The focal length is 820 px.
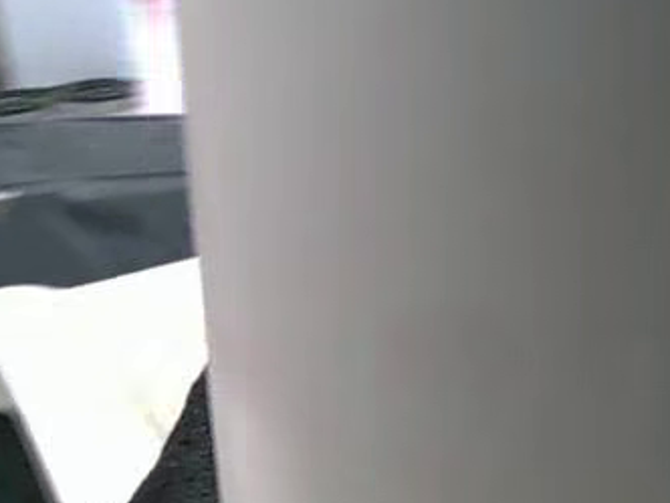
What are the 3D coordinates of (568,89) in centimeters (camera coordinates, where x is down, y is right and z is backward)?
(-0.9, 1.2, -4.3)

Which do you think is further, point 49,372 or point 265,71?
point 49,372

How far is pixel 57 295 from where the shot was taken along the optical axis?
0.312m

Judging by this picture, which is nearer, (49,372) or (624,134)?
(624,134)

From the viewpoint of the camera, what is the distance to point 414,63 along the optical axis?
4.6 centimetres

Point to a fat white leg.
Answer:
[598, 308]

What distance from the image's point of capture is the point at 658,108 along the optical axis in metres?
0.042

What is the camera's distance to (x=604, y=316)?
4.7 centimetres

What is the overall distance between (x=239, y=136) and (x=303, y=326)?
0.013 metres

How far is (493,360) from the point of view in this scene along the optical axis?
50mm

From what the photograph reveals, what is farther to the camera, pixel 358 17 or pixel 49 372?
pixel 49 372

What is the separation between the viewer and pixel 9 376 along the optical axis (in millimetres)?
272

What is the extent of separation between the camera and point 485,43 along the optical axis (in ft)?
0.145

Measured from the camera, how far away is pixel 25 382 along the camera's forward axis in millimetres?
270

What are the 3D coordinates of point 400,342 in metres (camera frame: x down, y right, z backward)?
(0.006, 0.004, -0.052)

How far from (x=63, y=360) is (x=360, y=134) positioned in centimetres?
24.8
